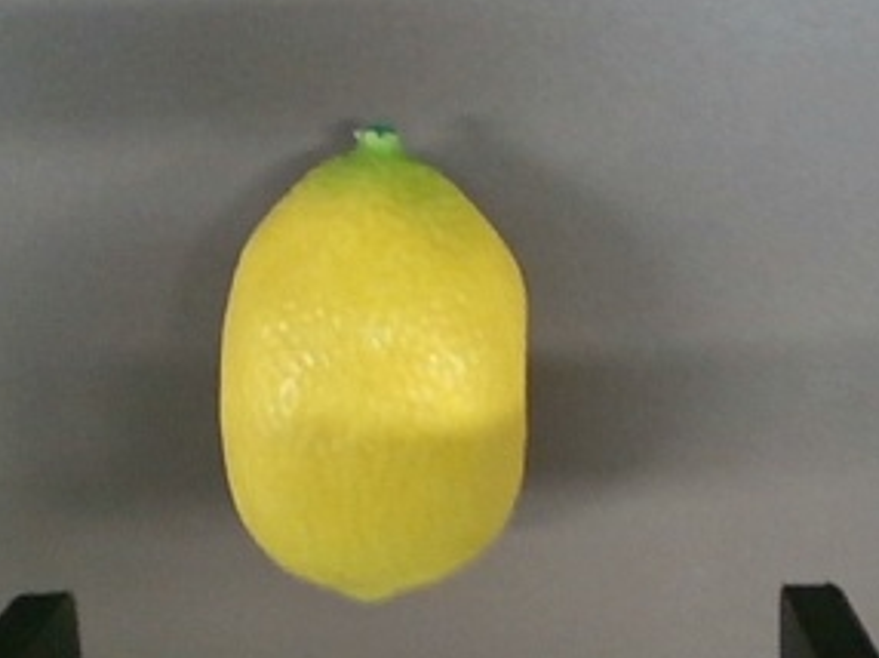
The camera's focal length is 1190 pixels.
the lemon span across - 5.7 cm.
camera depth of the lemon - 21.3 cm.
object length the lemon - 9.5 cm.
